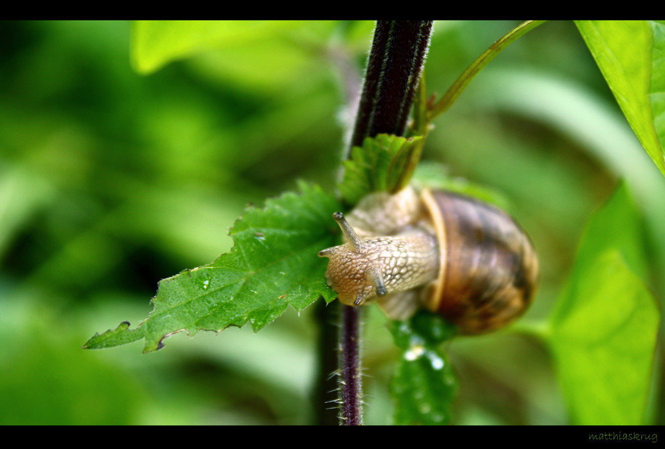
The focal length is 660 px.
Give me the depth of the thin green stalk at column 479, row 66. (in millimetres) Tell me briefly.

Approximately 145mm.

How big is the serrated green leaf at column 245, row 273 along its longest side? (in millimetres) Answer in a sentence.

I'd say 66mm.

